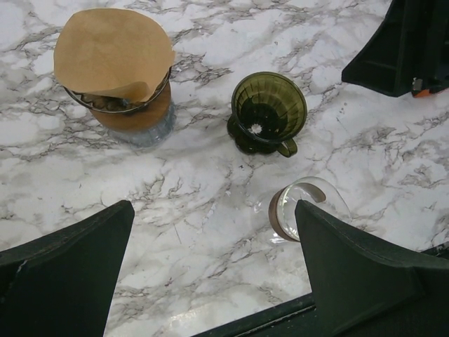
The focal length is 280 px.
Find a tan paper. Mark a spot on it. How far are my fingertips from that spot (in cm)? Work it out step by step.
Where the fingertips would meet: at (214, 206), depth ~ 14.9 cm
Tan paper: at (114, 53), depth ~ 29.2 cm
Forward = object depth - fingertip depth = 29.2 - 14.9 = 14.3 cm
Right of the fingertips ~ -11.3 cm
Down from the fingertips ~ -14.6 cm
Distance = sqrt(forward**2 + right**2 + down**2) = sqrt(14.3**2 + (-11.3)**2 + (-14.6)**2) = 23.4 cm
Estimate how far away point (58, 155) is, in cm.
40.5
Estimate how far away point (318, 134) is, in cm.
46.8
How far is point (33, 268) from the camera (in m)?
0.072
